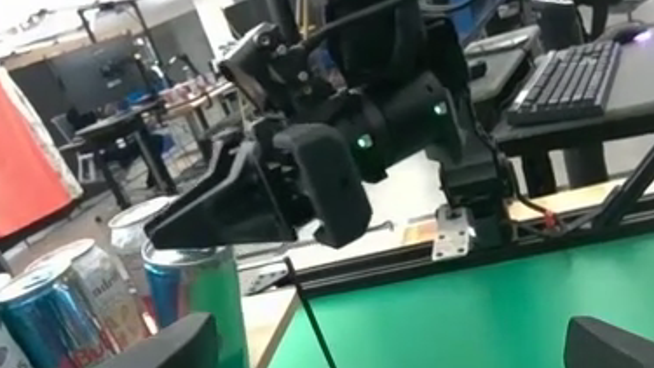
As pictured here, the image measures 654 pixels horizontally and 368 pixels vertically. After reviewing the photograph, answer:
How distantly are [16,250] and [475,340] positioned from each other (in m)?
4.915

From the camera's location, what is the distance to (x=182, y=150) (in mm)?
4828

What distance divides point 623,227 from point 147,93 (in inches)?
161.55

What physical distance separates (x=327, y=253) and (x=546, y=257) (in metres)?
0.357

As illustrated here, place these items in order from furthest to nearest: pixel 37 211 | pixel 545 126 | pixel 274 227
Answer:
pixel 37 211 > pixel 545 126 > pixel 274 227

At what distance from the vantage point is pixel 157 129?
15.053 ft

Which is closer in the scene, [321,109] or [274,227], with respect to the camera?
[274,227]

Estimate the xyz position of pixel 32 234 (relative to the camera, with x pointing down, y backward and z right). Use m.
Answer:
(0.439, -4.860, -2.519)

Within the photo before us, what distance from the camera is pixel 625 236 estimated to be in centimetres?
68.3

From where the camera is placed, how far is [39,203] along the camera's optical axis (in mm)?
4977

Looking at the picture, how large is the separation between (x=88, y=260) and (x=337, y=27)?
10.04 inches

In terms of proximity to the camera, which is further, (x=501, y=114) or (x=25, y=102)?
(x=25, y=102)

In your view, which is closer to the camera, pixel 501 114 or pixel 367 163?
pixel 367 163

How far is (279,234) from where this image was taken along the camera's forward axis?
12.05 inches

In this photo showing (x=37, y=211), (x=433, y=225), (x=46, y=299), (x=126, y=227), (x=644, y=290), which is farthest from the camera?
(x=37, y=211)

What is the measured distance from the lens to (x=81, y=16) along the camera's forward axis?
198.91 inches

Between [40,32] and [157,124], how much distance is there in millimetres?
1575

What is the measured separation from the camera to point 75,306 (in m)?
0.355

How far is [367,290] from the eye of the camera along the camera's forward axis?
78.4cm

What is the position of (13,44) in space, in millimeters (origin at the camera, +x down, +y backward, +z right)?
(-1200, -5092, -2723)

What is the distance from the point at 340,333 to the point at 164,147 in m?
4.282

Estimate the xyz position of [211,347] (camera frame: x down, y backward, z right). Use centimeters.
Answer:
(3.1, -10.5, -2.2)

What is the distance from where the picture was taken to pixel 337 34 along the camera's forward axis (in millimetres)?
339
